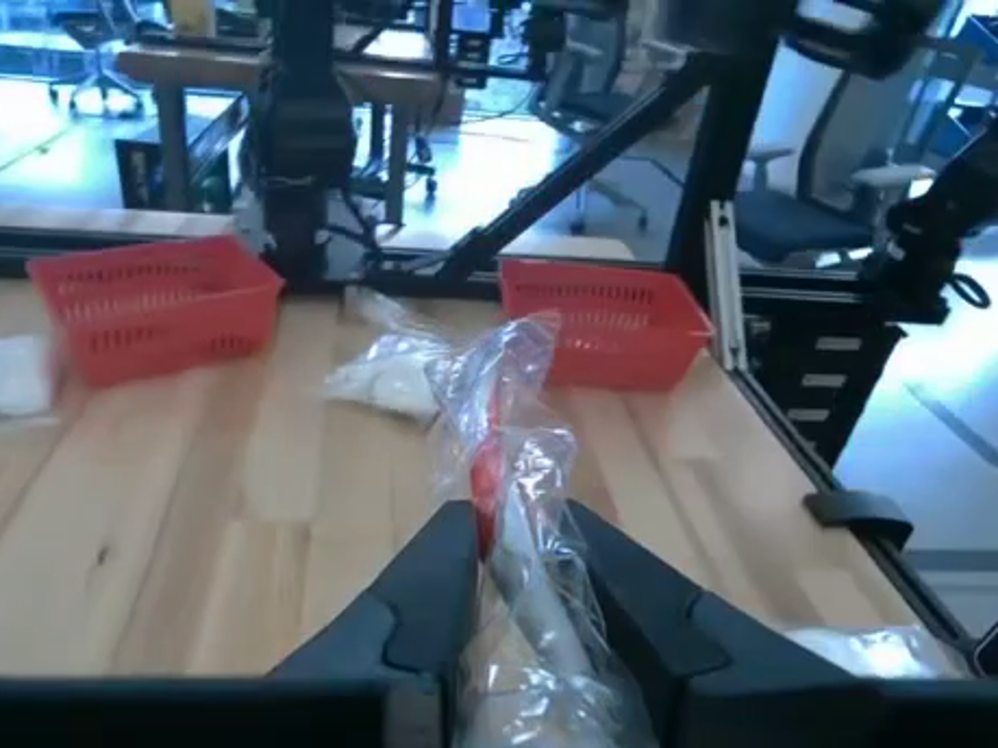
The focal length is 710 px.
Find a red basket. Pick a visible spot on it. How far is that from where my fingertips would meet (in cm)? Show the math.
Where the fingertips would meet: at (520, 521), depth ≈ 11.0 cm
Red basket: at (161, 307), depth ≈ 47.3 cm
Forward = object depth - fingertip depth = 47.3 - 11.0 = 36.3 cm
Right of the fingertips ≈ -20.7 cm
Down from the fingertips ≈ -8.0 cm
Distance = √(forward² + right² + down²) = √(36.3² + (-20.7)² + (-8.0)²) = 42.5 cm
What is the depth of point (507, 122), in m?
3.725
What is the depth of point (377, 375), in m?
0.485
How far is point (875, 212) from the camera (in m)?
2.395
